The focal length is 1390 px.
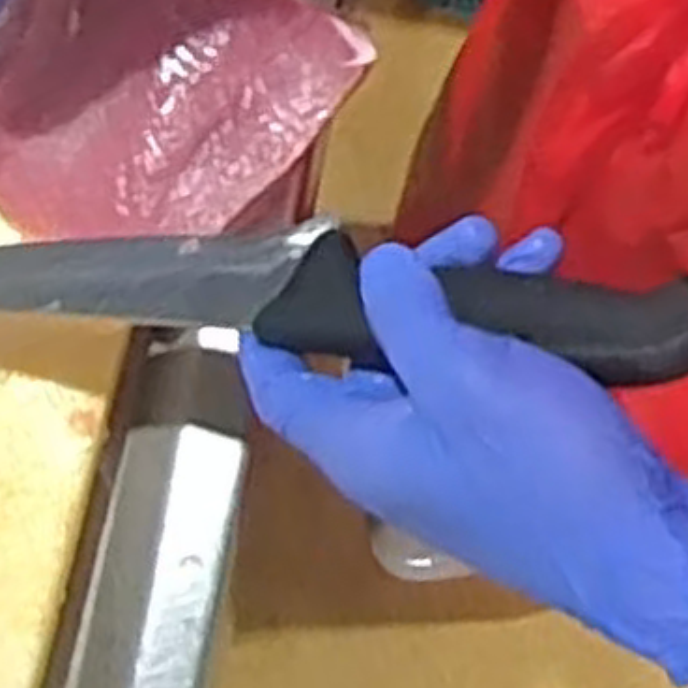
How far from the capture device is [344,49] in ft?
1.755

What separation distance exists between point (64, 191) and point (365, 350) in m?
0.169

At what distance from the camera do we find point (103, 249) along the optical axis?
47.6cm

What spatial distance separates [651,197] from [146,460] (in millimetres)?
224

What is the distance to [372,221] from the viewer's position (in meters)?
1.449

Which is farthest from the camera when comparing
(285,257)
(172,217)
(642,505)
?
(172,217)

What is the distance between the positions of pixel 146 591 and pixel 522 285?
0.224 metres

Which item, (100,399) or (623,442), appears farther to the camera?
(100,399)

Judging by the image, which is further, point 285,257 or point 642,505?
point 285,257

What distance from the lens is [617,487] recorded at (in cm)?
34.8

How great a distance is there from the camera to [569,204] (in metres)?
0.514

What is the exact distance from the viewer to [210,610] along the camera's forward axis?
524mm

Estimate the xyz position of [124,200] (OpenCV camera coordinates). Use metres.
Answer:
(-0.083, -0.054, 0.527)

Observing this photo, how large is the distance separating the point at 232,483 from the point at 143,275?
0.350 feet

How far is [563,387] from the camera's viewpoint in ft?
1.159

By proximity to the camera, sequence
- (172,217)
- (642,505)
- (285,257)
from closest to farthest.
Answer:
(642,505)
(285,257)
(172,217)

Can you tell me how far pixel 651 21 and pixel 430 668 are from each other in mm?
1030

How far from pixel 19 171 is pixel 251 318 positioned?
152 millimetres

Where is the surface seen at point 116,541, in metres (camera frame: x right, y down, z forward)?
(-0.089, 0.078, 0.545)

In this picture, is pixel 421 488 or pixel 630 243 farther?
pixel 630 243

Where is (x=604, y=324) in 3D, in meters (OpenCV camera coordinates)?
(0.070, -0.005, 0.374)

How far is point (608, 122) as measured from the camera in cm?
48.7

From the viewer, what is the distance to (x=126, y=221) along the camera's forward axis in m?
0.525
